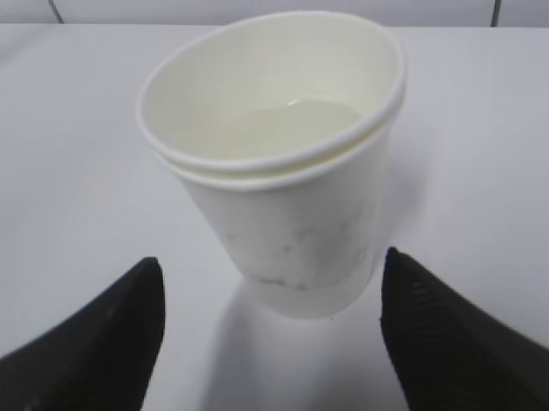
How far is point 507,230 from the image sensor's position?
16.4cm

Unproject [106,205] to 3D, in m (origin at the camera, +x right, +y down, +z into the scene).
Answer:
(-0.088, 0.008, 0.219)

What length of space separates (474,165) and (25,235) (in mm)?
220

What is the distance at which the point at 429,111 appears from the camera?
0.737ft

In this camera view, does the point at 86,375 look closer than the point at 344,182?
Yes

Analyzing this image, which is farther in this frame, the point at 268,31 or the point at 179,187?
the point at 179,187

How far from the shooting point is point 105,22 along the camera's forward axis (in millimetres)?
424

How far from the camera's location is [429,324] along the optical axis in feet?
0.299

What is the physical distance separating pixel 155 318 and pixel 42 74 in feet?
1.045

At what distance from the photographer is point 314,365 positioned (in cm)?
14.1

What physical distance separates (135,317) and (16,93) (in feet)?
1.030

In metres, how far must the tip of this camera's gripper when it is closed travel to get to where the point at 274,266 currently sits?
0.003

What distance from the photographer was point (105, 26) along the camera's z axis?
40.8cm

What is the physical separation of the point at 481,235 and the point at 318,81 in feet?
0.287

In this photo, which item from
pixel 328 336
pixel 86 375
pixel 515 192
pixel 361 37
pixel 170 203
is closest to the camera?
pixel 86 375

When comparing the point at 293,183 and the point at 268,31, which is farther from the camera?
the point at 268,31

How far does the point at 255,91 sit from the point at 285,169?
66mm

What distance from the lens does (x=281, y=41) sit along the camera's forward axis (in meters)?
0.140

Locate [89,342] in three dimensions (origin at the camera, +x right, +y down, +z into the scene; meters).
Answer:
(-0.033, 0.027, 0.076)

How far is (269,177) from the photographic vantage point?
0.091m

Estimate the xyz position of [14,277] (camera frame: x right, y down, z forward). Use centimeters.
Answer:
(-12.0, 4.1, 19.5)

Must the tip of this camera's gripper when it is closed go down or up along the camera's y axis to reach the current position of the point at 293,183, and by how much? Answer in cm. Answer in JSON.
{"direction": "up", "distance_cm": 2.7}

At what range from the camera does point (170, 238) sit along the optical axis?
0.637ft

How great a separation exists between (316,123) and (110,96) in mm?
215

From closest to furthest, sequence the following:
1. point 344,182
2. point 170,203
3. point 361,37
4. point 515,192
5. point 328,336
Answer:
point 344,182 → point 361,37 → point 328,336 → point 515,192 → point 170,203

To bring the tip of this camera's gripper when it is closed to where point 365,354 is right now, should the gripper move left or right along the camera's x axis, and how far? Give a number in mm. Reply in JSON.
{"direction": "right", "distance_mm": 31}

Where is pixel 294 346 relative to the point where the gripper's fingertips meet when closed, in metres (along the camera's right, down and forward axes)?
(0.007, 0.029, 0.026)
